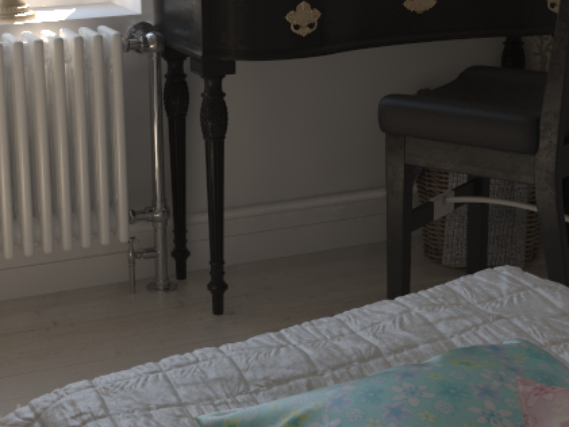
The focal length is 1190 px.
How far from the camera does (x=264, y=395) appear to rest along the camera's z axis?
1370mm

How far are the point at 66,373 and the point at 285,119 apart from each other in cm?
97

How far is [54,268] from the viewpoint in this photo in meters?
3.02

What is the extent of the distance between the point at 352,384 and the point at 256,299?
6.18 feet

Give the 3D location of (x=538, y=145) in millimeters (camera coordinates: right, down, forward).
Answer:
(482, -133, 2320)

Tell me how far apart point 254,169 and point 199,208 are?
18 cm

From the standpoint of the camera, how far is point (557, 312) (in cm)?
150

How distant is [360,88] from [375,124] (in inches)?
4.6

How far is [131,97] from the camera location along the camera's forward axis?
9.81ft

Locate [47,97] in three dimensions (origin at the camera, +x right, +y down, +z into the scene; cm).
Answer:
(-57, -28, 282)

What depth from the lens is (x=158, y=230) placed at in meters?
3.01

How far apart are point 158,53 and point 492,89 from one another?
0.80m

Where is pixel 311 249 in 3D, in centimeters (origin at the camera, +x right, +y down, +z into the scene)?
(7, 10, 332)

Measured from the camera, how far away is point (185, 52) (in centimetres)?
275

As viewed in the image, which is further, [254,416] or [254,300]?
[254,300]

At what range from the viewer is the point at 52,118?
2.83 m

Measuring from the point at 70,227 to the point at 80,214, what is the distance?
40 millimetres

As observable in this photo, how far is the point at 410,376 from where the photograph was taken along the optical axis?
1113mm

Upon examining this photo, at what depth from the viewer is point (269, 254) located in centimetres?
327

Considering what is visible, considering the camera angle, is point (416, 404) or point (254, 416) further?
point (254, 416)

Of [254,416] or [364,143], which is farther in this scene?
[364,143]

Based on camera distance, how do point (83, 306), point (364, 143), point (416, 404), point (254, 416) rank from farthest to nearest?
1. point (364, 143)
2. point (83, 306)
3. point (254, 416)
4. point (416, 404)

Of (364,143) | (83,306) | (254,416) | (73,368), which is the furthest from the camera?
(364,143)
